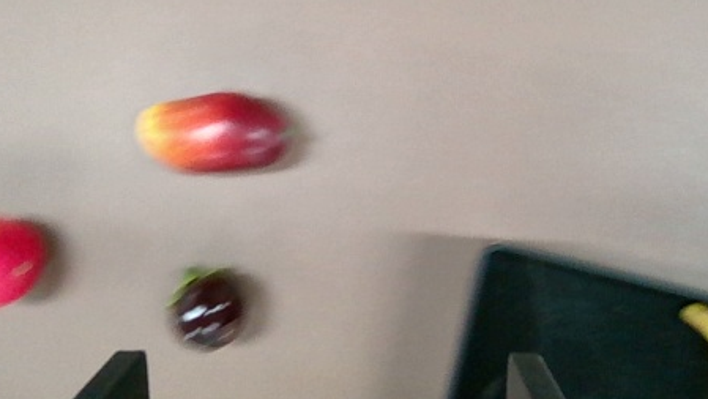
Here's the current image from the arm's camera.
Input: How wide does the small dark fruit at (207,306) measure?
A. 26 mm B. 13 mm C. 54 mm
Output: C
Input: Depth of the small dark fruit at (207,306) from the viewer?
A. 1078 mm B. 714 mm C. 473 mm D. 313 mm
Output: C
